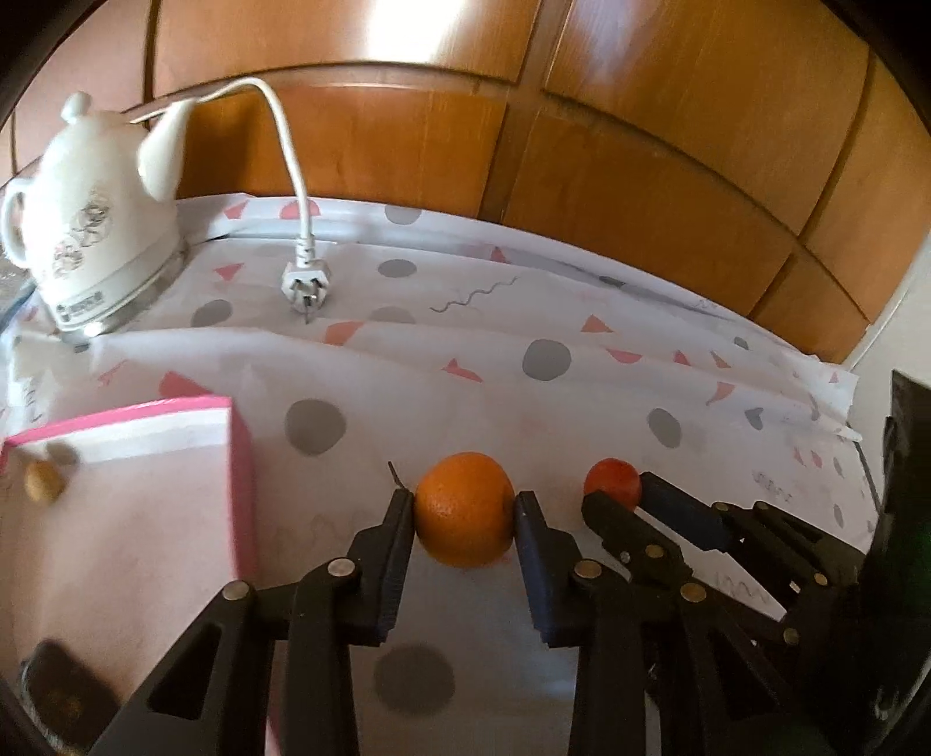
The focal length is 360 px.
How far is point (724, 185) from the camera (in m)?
0.240
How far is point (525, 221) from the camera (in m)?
0.303
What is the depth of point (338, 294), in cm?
22.7
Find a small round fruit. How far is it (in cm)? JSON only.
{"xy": [464, 502], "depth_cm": 10.7}
